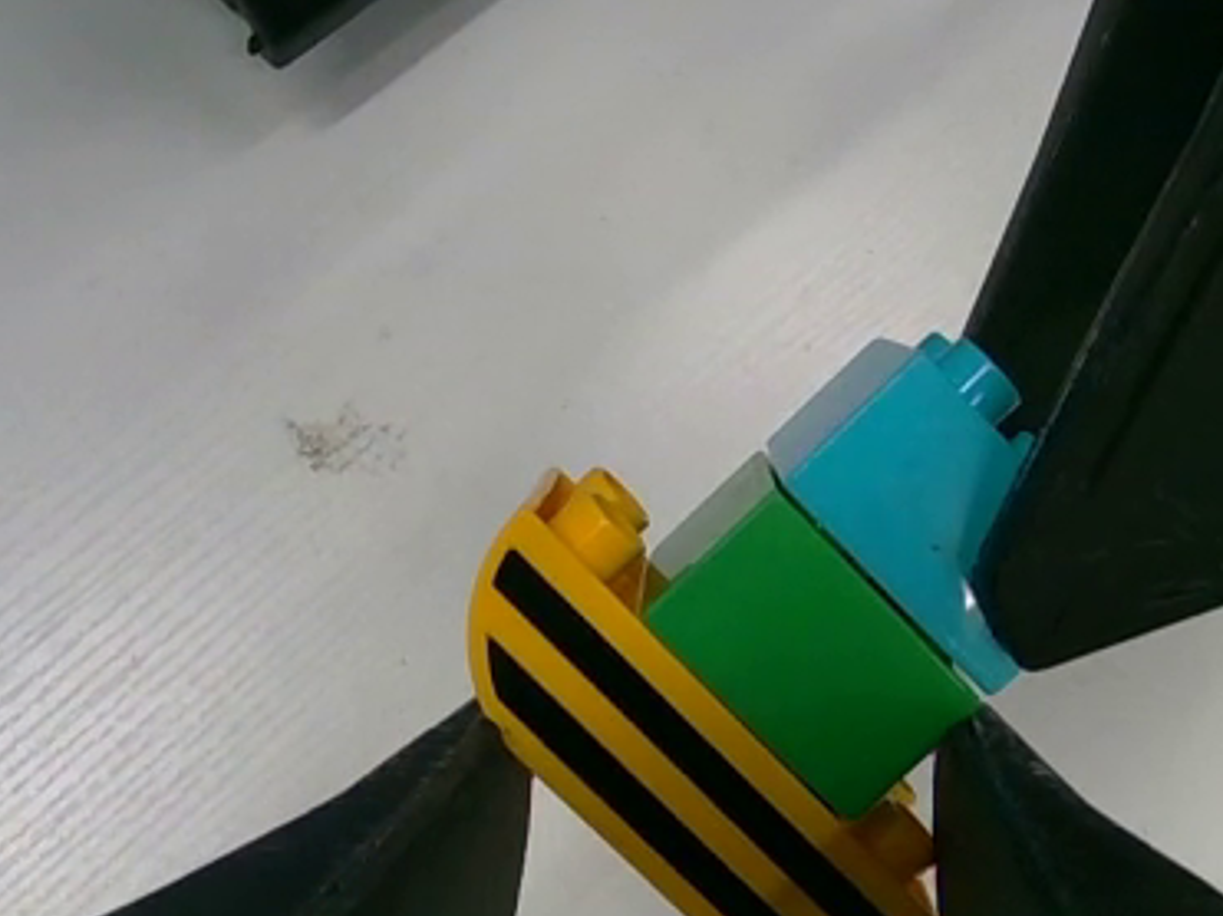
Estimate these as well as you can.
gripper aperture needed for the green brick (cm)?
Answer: 1.9 cm
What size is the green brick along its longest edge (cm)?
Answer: 3.4 cm
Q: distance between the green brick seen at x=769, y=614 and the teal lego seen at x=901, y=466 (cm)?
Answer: 1.9 cm
